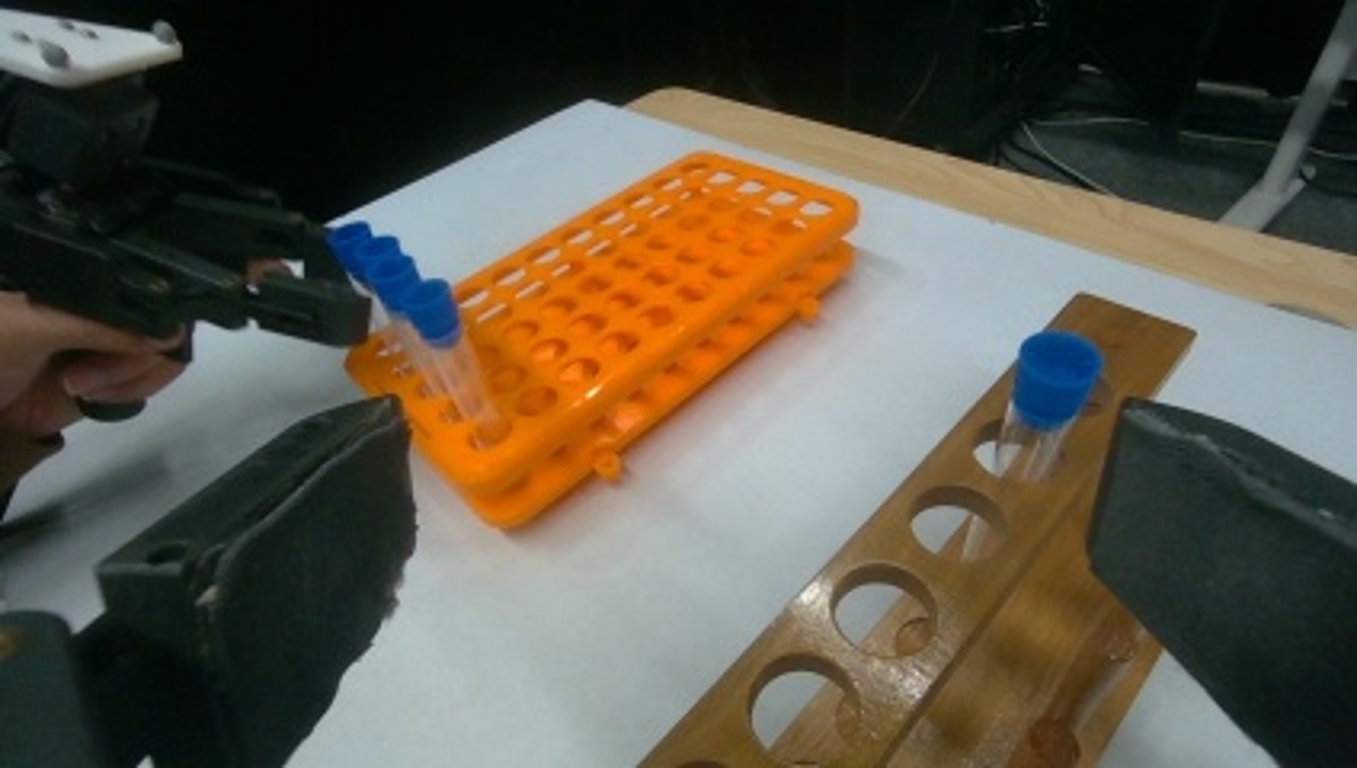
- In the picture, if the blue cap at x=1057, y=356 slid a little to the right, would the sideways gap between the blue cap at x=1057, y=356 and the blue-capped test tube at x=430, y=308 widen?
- Yes
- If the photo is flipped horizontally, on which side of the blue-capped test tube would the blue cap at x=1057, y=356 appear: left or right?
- Left
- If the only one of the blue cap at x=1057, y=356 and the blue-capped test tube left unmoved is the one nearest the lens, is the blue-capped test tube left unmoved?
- No
